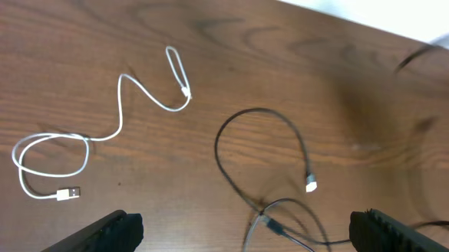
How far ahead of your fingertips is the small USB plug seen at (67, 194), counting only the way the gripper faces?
206 millimeters

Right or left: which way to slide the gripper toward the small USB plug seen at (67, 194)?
left

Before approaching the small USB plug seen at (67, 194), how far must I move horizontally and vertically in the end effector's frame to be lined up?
254 millimeters left and 152 millimeters down

